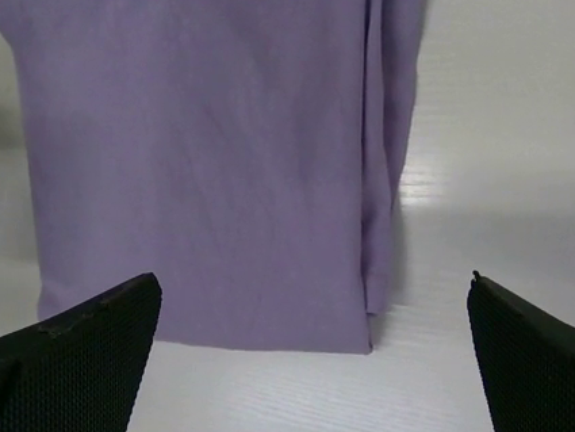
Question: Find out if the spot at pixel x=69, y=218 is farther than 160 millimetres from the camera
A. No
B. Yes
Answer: B

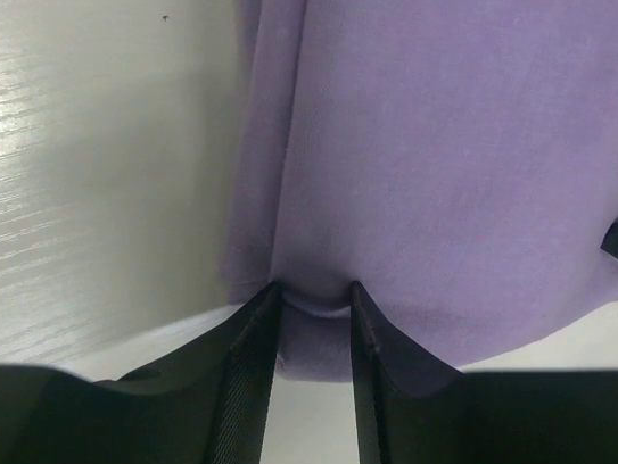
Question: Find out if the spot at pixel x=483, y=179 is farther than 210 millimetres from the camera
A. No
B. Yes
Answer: A

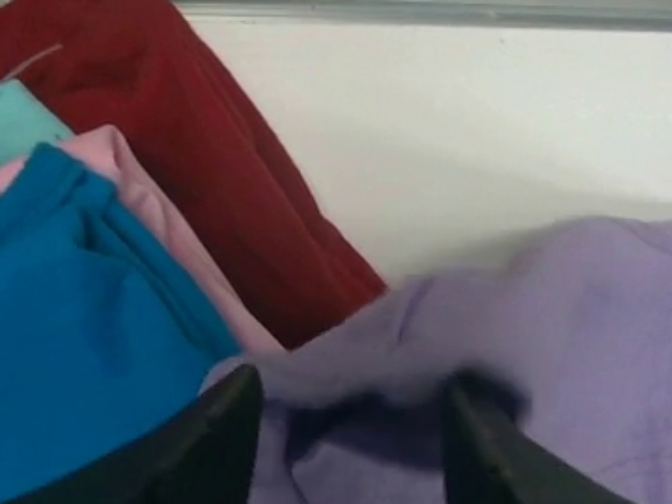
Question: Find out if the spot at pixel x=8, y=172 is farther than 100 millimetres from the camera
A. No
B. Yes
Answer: B

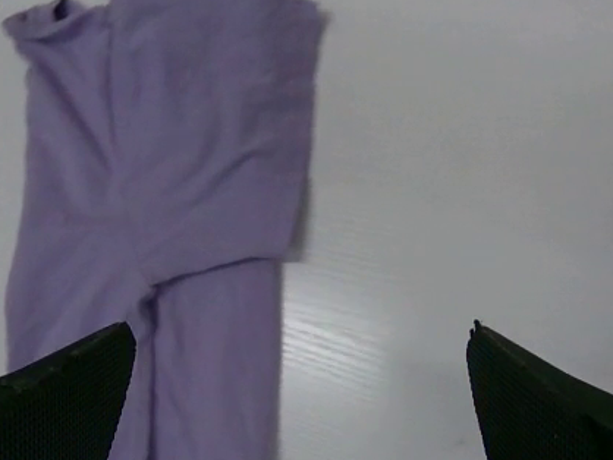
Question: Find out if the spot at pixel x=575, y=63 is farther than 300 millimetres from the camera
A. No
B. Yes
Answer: B

